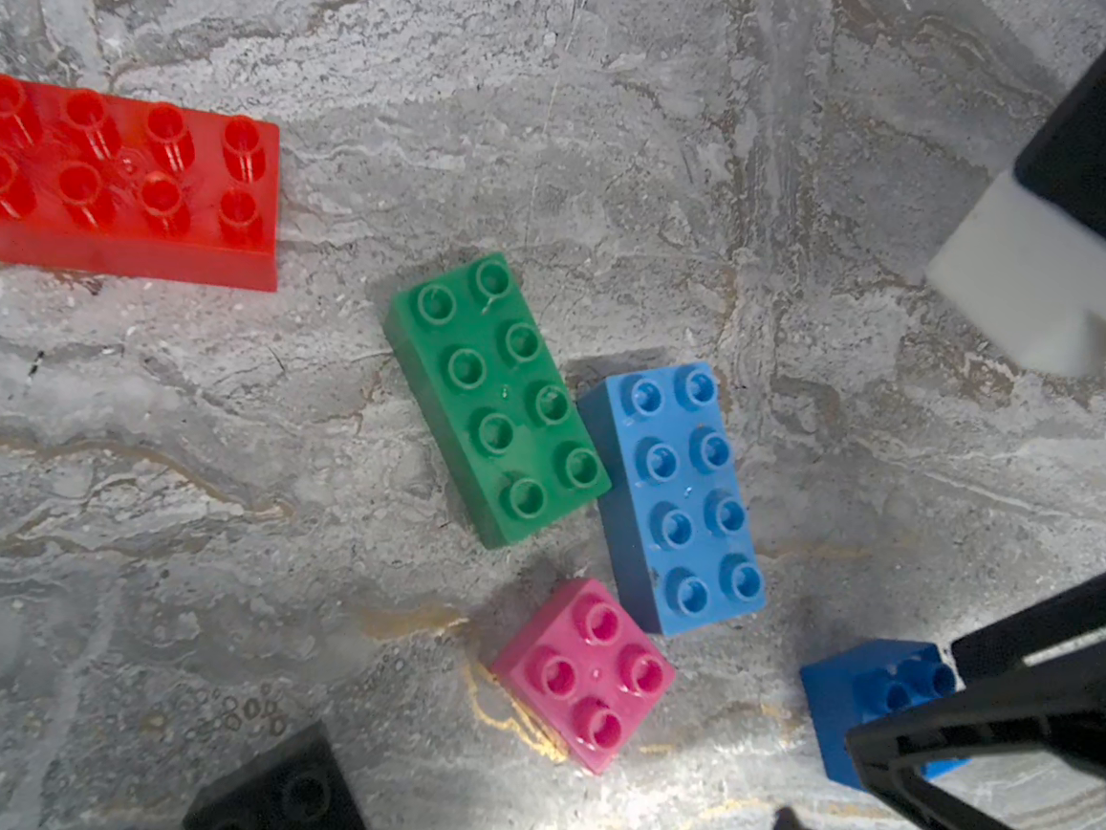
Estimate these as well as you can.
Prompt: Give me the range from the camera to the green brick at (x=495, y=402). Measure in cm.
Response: About 15.7 cm.

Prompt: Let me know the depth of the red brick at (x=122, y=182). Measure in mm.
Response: About 144 mm.

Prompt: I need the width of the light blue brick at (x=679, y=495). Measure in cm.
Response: About 3.7 cm.

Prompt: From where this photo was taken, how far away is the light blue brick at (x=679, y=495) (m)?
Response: About 0.167 m.

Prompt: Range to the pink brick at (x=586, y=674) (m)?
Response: About 0.153 m.

